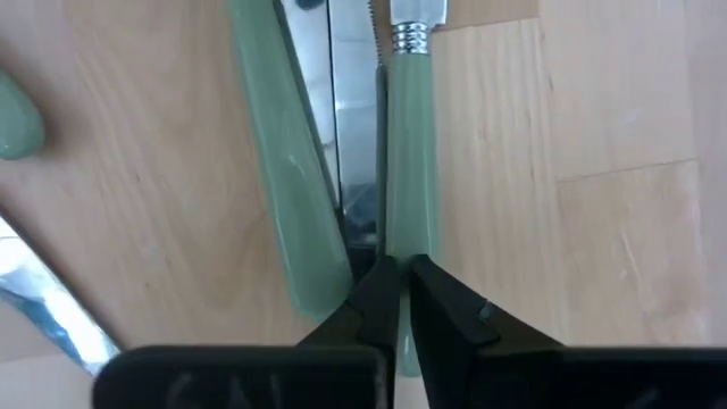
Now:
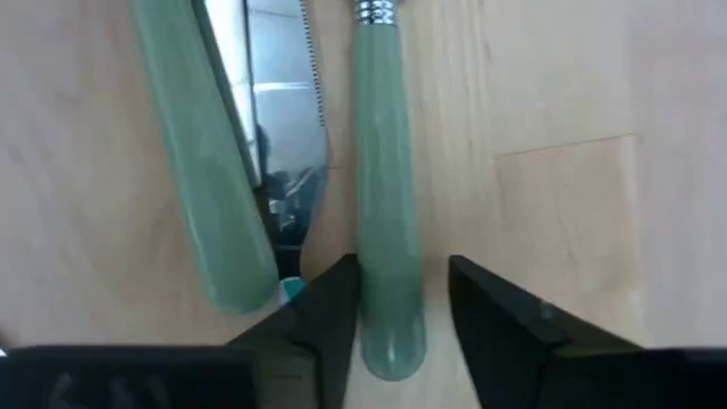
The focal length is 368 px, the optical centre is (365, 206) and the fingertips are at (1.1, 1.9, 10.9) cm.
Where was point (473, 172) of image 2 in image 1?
[534, 196]
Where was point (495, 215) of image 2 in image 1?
[556, 238]
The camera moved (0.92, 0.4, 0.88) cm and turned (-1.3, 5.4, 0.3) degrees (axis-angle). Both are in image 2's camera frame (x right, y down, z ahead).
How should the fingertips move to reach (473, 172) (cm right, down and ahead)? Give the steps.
Match in image 1: (534, 196)
Lens distortion: small
Without the rotation = (534, 196) rotated by (1.3, -5.4, -0.3) degrees = (494, 187)
Disparity in x = 494 − 473 = 21 px
Pixels from centre = 494 − 365 = 129 px
Depth = (focal length × move right − pixels from centre × move ahead) / disparity = (368 × 0.92 − 129 × 0.88) / 21 = (338.56 − 113.52) / 21 = 225.04 / 21 = 10.7 cm
Right of the camera = (x − centre x) × depth / focal length = (473 − 365) × 10.7 / 368 = 3.1 cm
Down from the camera = (y − centre y) × depth / focal length = (172 − 206) × 10.7 / 368 = -1.0 cm
Offset = (right, down, depth) − fingertips = (3.1, -1.0, 10.7) − (1.1, 1.9, 10.9) = (2.0, -2.9, -0.2) cm
Would closing now pinch that exact spot? no
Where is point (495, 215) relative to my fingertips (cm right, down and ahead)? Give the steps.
Match in image 1: (556, 238)
Lens distortion: small
Without the rotation = (556, 238) rotated by (1.3, -5.4, -0.3) degrees = (514, 228)
Disparity in x = 514 − 495 = 19 px
Pixels from centre = 514 − 365 = 149 px
Depth = (focal length × move right − pixels from centre × move ahead) / disparity = (368 × 0.92 − 149 × 0.88) / 19 = (338.56 − 131.12) / 19 = 207.44 / 19 = 10.9 cm
Right of the camera = (x − centre x) × depth / focal length = (495 − 365) × 10.9 / 368 = 3.9 cm
Down from the camera = (y − centre y) × depth / focal length = (215 − 206) × 10.9 / 368 = 0.3 cm
Offset = (right, down, depth) − fingertips = (3.9, 0.3, 10.9) − (1.1, 1.9, 10.9) = (2.8, -1.6, 0.0) cm
Would closing now pinch that exact spot? maybe
